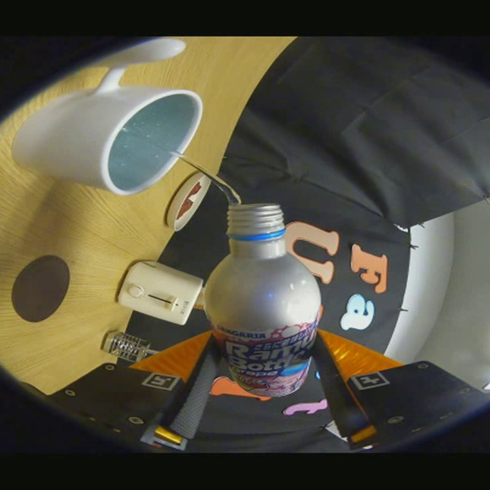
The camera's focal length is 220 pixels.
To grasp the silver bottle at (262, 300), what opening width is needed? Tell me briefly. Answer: From the image, the width of the silver bottle at (262, 300) is estimated at 5.9cm.
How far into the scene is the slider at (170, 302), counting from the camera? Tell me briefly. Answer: Relative to the camera, the slider at (170, 302) sits at a depth of 43.5cm.
